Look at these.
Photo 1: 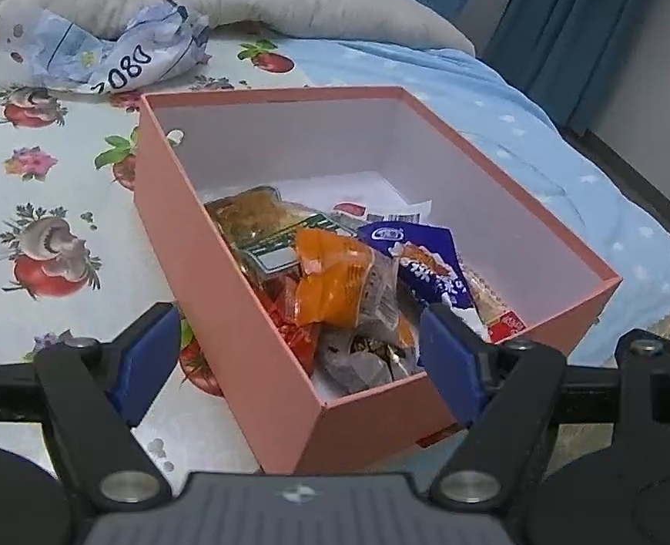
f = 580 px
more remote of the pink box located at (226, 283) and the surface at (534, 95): the surface at (534, 95)
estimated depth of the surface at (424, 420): 385 millimeters
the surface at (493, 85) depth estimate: 1008 millimeters
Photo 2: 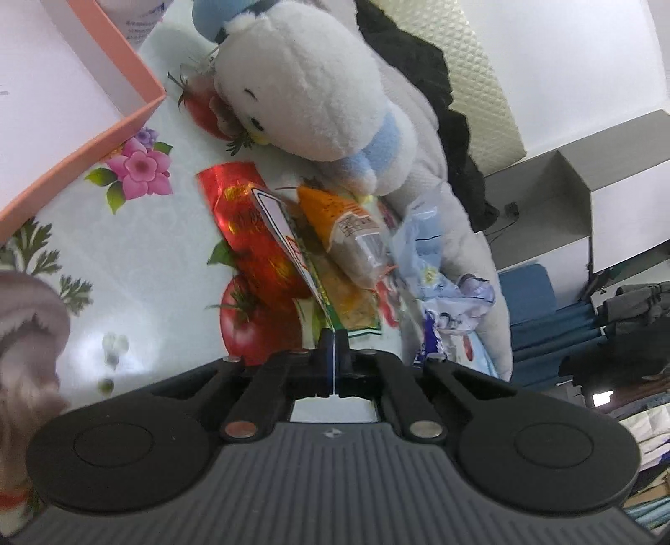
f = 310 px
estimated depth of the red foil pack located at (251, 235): 174 millimeters
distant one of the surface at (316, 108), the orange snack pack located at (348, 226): the orange snack pack located at (348, 226)
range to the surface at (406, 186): 378 millimeters
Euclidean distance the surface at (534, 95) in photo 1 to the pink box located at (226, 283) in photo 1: 2370 millimeters
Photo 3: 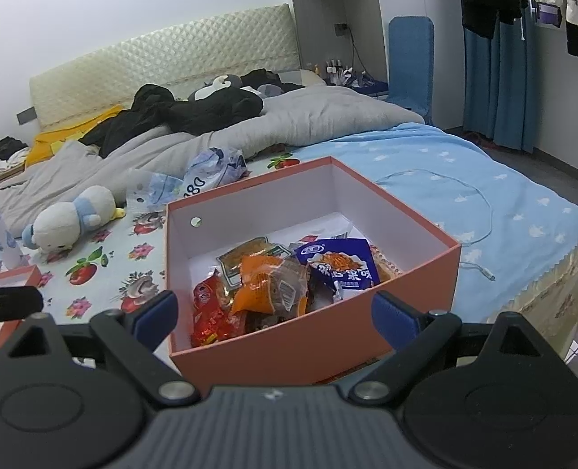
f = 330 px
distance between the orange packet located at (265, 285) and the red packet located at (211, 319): 82 millimeters
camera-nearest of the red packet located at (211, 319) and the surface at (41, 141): the red packet located at (211, 319)
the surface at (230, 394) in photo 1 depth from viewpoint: 397 millimeters
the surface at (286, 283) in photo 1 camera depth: 457 millimeters
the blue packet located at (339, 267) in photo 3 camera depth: 442 millimeters
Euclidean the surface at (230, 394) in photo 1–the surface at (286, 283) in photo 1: 105 millimeters
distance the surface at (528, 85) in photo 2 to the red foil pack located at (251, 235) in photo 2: 1960 millimeters
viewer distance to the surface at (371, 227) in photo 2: 217 millimeters
